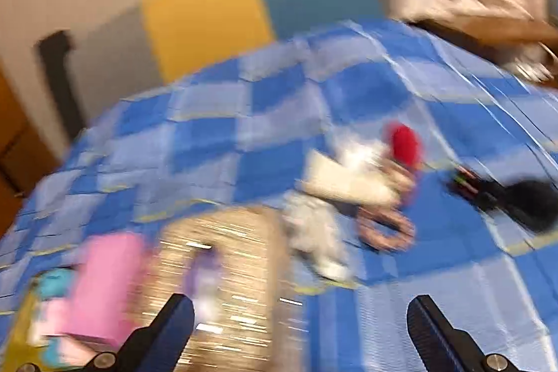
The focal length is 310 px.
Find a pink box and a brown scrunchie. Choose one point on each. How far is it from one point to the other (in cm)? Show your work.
Pink box: at (98, 319), depth: about 19.0 cm
Brown scrunchie: at (392, 217), depth: about 35.3 cm
Difference in the image plane: about 27.6 cm
Depth difference = 35.3 - 19.0 = 16.3 cm
Total distance = sqrt(difference in the image plane^2 + depth difference^2) = sqrt(27.6^2 + 16.3^2) = 32.1 cm
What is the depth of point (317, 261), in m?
0.330
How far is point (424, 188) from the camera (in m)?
0.386
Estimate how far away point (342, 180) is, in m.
0.349
